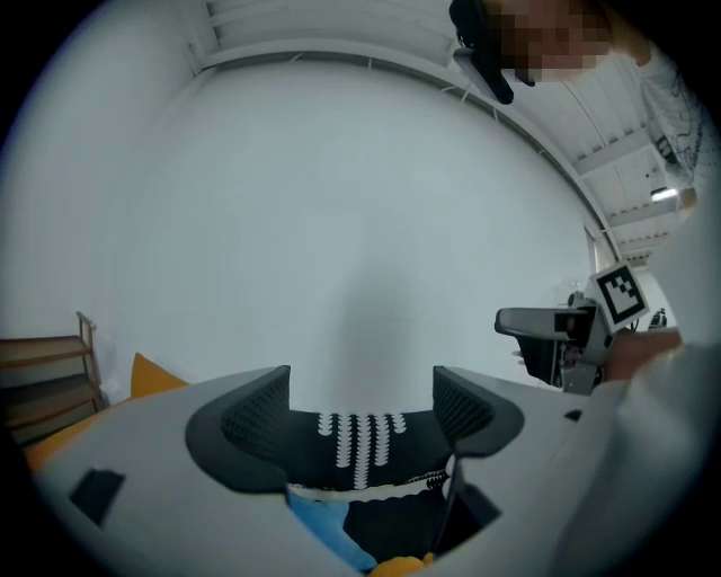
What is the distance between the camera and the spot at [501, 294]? approx. 0.687 meters
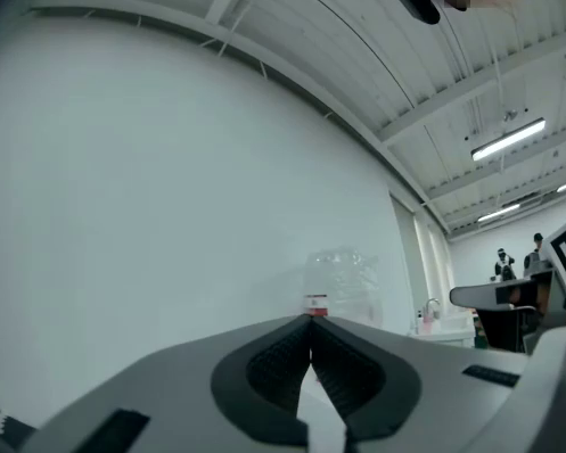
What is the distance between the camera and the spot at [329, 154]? approx. 1.224 meters
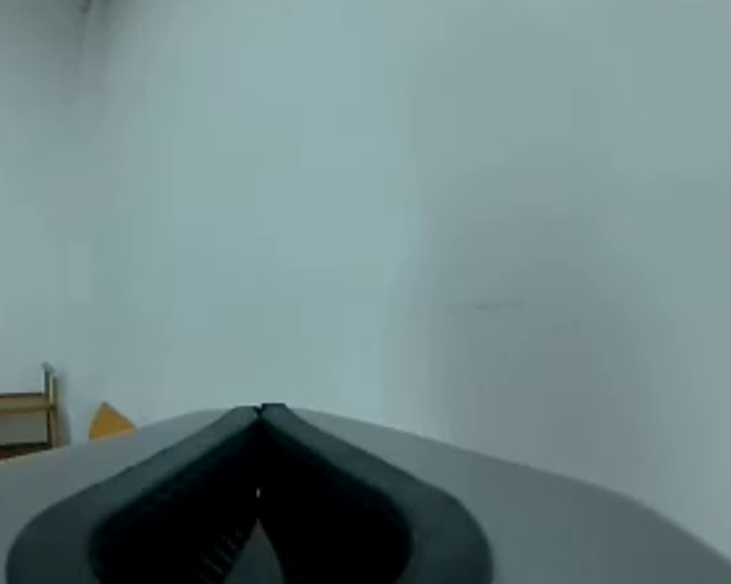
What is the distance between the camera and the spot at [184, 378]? approx. 0.894 meters
